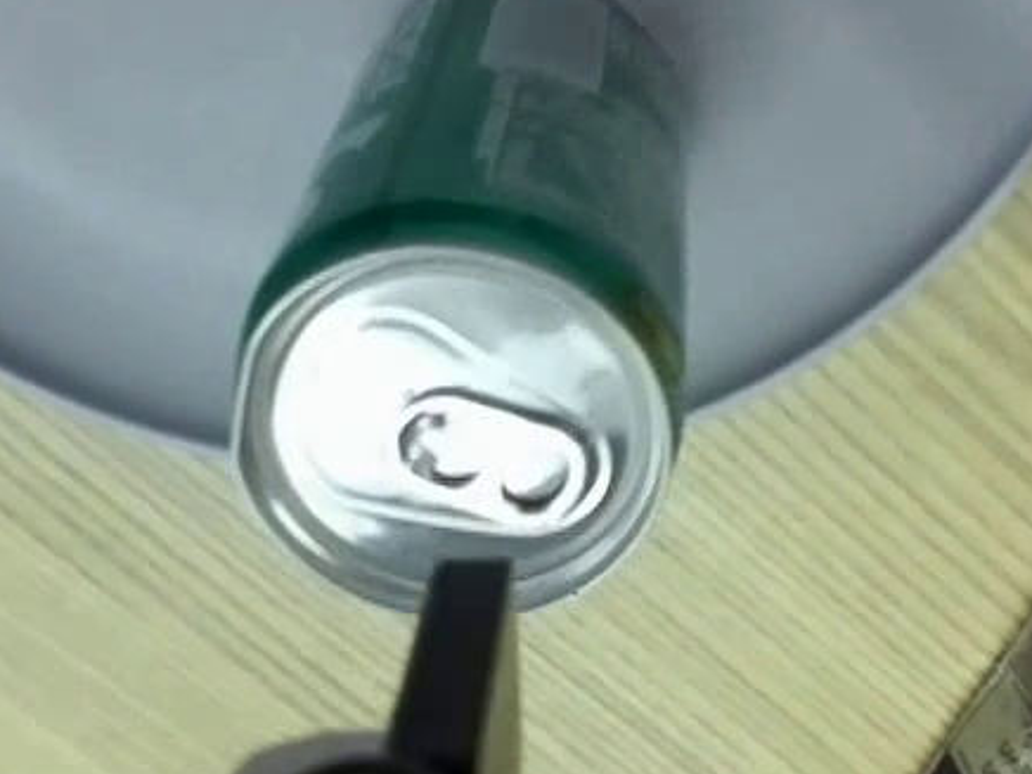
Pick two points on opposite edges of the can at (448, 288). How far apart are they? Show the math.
Physical size ≈ 5.1 cm
Opposite edges: (259, 288), (680, 288)
Size in the image = 680 − 259 = 421 px
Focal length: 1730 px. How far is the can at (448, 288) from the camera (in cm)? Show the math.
Distance = focal length × physical size / size in the image = 1730 × 5.1 / 421 = 21.0 cm
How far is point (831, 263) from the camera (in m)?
0.301
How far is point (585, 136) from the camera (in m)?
0.226
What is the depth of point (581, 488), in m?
0.212
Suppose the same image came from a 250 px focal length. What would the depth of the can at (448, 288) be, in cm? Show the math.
Distance = focal length × physical size / size in the image = 250 × 5.1 / 421 = 3.0 cm
